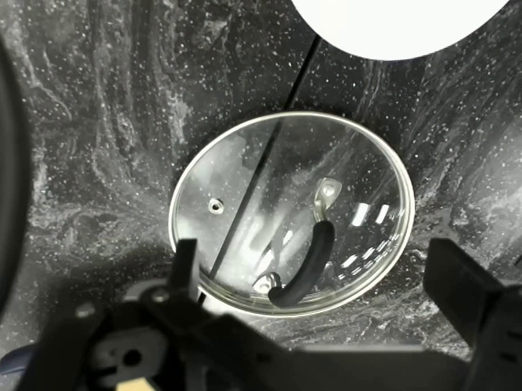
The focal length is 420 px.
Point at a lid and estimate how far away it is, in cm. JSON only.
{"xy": [331, 178], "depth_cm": 28.7}
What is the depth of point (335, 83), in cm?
25.5
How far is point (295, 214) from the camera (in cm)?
30.1
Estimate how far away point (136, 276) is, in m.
0.327
